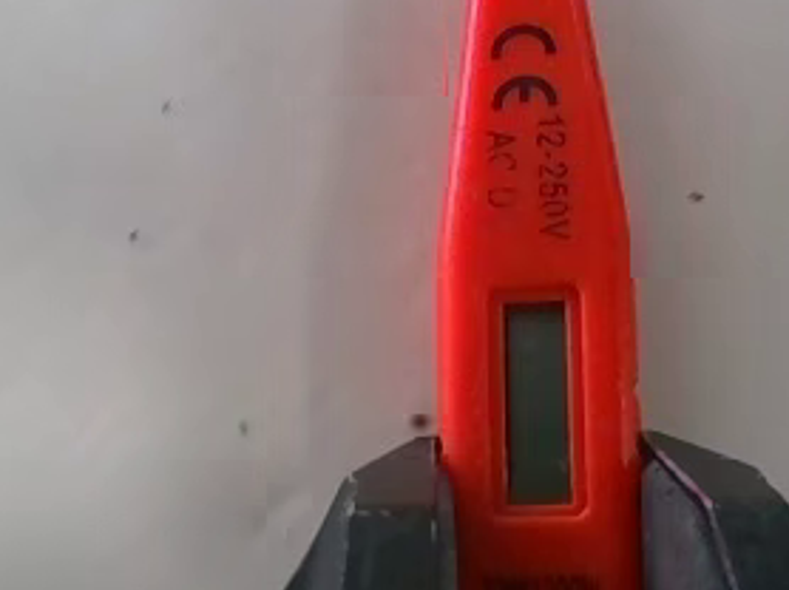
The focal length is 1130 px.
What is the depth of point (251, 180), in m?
0.11
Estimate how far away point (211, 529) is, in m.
0.10
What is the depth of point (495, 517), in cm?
8.9
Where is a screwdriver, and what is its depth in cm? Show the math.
Position in the image: (534, 265)
Opposite edges: (437, 353), (633, 345)
Size in the image = √((633 − 437)² + (353 − 345)²) = 196 px
True size ≈ 1.6 cm
Depth = focal length × true size ÷ size in the image = 1130 × 1.6 ÷ 196 = 9.2 cm
